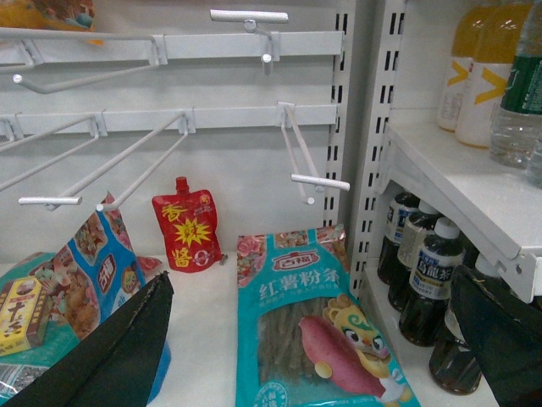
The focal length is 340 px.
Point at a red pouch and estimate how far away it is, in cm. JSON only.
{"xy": [188, 231], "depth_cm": 57.2}
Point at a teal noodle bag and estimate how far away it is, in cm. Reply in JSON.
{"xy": [313, 331], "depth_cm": 42.5}
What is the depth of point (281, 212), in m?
0.63
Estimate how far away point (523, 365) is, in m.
0.08
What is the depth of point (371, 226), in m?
0.65
